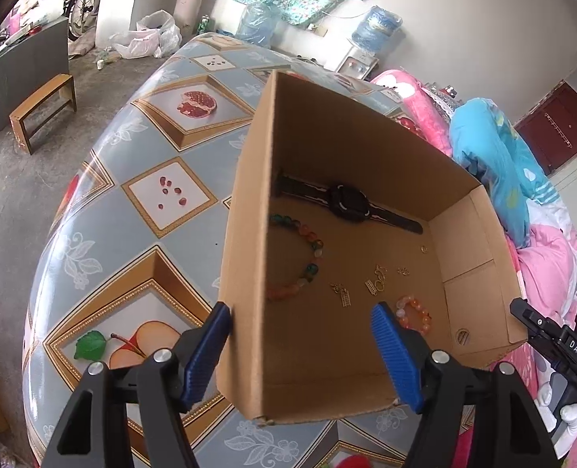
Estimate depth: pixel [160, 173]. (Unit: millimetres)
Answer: 210 mm
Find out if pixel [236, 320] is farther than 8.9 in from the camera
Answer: no
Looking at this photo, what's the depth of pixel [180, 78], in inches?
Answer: 11.3 in
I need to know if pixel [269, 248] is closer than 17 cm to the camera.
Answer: no
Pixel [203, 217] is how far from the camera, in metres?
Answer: 0.211 m
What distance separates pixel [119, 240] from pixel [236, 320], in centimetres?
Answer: 13.3 cm
